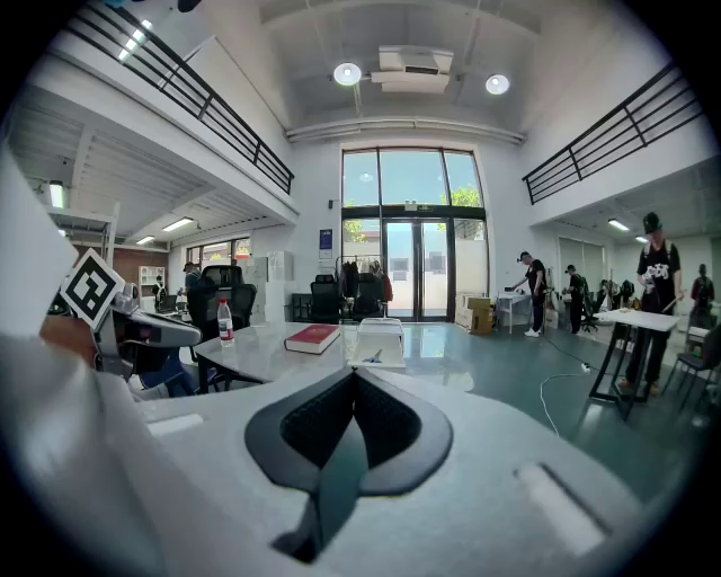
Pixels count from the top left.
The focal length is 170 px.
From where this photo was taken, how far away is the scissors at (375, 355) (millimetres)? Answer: Approximately 614 millimetres.
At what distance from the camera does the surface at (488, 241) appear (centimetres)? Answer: I'd estimate 339.3 centimetres.
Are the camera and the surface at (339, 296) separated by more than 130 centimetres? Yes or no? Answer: Yes.
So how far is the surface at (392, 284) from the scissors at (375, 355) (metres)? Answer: Close to 3.267 metres.
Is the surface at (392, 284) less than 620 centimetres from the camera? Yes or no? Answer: Yes.
